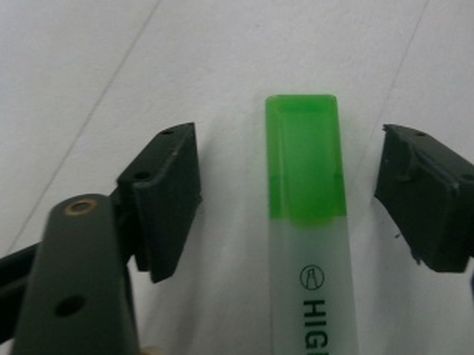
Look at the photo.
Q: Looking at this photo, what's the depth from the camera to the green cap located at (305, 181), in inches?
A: About 3.7 in
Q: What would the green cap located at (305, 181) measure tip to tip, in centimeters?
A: About 4.0 cm
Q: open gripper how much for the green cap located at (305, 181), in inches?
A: About 0.9 in
